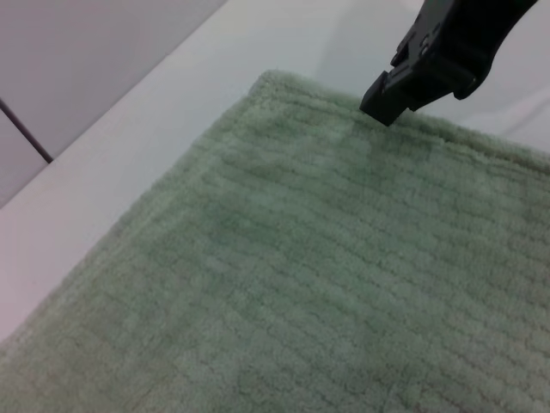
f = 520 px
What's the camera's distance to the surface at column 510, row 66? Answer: About 11.9 inches
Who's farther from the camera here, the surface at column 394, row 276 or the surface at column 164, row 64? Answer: The surface at column 164, row 64
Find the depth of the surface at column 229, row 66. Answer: About 14.4 inches
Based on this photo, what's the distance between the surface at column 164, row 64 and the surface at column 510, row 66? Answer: About 9.1 inches
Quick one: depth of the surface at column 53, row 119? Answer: About 13.5 inches
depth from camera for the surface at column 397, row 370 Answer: About 8.4 inches
